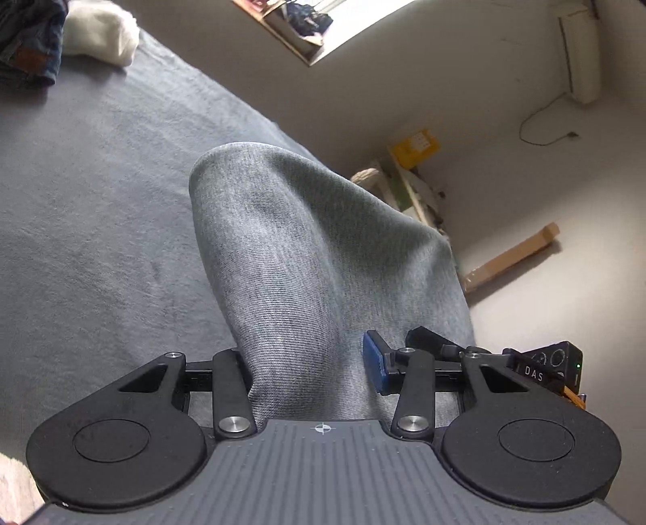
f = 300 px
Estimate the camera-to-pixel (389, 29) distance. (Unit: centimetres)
Around 110 cm.
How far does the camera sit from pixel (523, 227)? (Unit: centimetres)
Around 149 cm.
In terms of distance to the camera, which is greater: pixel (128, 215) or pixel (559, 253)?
Pixel (559, 253).
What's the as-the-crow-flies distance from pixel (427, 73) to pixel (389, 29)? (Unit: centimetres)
Around 34 cm.
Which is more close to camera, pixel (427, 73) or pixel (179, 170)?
Pixel (179, 170).
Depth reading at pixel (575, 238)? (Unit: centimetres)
Around 127 cm.
